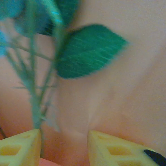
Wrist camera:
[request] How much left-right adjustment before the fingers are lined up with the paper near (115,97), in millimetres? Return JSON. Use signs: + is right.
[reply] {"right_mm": 29}
